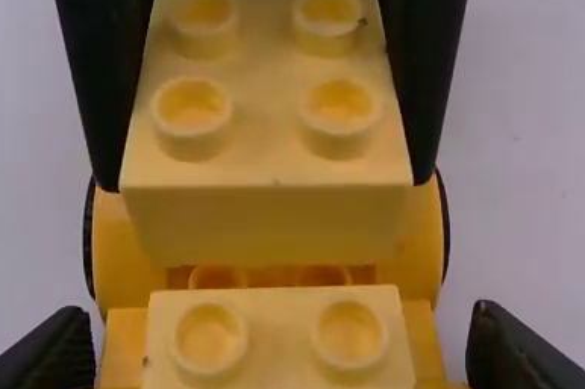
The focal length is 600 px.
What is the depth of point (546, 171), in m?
0.137
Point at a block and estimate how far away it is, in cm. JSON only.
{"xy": [265, 158], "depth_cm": 7.0}
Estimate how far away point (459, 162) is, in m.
0.138
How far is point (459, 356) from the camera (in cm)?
10.9
